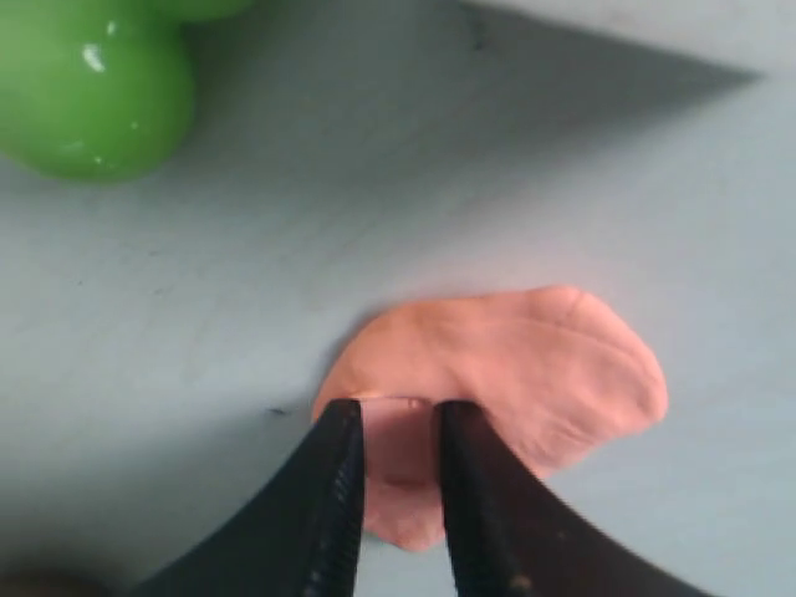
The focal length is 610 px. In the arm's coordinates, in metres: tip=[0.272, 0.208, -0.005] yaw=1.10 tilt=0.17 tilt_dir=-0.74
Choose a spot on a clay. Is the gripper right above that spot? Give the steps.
Clay: pixel (565, 379)
Going straight down, the gripper lands at: (404, 447)
Gap right in the image ≈ 0.028 m
Gap up in the image ≈ 0.019 m
Image right, in the arm's axes = (cos(yaw), sin(yaw)) = (cos(1.10), sin(1.10)) = (0.454, 0.891)
Image up, in the arm's axes = (-sin(yaw), cos(yaw)) = (-0.891, 0.454)
Move = gap right × image right + gap up × image up = 0.028 × (0.454, 0.891) + 0.019 × (-0.891, 0.454) = (-0.004, 0.034) m
Goal = tip + move = (0.272, 0.208) + (-0.004, 0.034) = (0.268, 0.242) m
Length of the move = √((-0.004)² + 0.034²) = 0.034 m
Lined up (within 0.02 m)? 0.034 ≥ 0.02, so no
